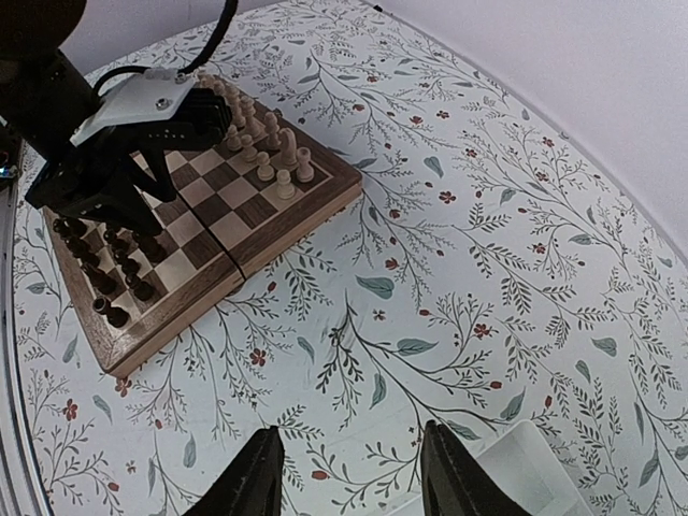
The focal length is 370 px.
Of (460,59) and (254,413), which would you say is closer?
(254,413)

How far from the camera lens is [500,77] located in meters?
0.497

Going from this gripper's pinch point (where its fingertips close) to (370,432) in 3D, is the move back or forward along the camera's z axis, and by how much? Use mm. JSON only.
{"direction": "forward", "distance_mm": 151}

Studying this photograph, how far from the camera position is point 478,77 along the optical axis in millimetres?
489

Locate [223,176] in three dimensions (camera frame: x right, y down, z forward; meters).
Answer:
(-0.119, -0.077, 0.339)

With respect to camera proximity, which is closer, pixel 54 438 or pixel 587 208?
pixel 54 438

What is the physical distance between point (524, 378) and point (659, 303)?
0.204 m

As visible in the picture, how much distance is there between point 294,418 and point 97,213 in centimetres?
20.8

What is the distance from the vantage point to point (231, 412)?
0.822ft

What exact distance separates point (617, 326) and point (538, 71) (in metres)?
0.373

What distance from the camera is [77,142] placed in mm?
169

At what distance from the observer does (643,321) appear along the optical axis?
0.934 ft

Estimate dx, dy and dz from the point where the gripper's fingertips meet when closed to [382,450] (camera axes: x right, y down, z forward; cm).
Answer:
(2.5, 8.8, 14.5)

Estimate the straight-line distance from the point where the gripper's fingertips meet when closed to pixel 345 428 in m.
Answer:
0.170

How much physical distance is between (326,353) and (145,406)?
0.510ft

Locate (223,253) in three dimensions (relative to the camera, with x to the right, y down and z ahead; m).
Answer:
(-0.101, -0.002, 0.293)

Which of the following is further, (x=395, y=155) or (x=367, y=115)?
(x=367, y=115)

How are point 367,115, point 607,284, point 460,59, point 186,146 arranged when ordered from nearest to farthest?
point 186,146 < point 607,284 < point 367,115 < point 460,59

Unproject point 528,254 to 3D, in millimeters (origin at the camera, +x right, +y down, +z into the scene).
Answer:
(177, -1, 325)

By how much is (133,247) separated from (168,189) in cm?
7.2

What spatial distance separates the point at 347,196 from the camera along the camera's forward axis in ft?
1.119

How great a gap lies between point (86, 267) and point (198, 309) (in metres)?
0.104

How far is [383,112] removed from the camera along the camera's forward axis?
43.1 cm

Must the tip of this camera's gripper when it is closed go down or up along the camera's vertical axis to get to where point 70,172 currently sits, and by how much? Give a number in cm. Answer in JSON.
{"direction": "up", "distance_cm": 9.9}

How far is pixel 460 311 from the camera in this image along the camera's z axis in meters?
0.295

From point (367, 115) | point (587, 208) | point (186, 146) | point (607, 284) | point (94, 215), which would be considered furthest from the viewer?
point (367, 115)

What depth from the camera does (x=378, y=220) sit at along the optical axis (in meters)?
0.343
